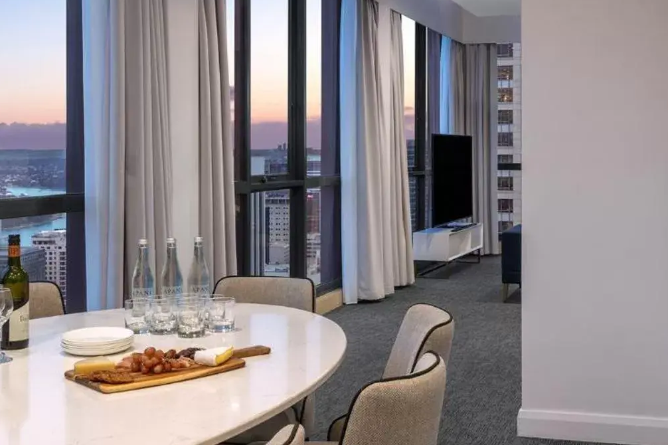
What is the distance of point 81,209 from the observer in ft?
13.8

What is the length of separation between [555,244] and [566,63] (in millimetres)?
809

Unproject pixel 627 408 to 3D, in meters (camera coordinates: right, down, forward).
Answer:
(1.29, 0.81, 3.61)

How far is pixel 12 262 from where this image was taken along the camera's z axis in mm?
2207

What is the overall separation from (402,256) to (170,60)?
3.65 m

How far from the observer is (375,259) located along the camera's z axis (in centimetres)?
705

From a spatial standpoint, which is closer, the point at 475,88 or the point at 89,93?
the point at 89,93

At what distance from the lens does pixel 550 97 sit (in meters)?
3.66

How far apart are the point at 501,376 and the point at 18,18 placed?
120 inches

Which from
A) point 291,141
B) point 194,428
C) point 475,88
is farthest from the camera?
point 475,88

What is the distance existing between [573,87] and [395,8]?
14.1 feet

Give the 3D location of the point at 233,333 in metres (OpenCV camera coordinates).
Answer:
(-0.27, 0.30, 2.38)

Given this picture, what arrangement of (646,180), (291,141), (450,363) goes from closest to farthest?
(646,180)
(450,363)
(291,141)

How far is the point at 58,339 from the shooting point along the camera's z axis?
2.35 meters

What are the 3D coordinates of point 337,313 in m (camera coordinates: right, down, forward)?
(0.04, 0.70, 6.64)

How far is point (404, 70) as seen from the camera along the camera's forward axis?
26.9ft

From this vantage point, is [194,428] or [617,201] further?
[617,201]

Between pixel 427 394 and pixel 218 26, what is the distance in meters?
3.65

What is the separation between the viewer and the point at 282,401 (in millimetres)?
1731

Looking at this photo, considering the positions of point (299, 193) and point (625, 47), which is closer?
point (625, 47)

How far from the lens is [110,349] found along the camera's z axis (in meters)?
2.14

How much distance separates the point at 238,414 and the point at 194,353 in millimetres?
434

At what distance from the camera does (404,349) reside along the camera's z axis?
231 cm
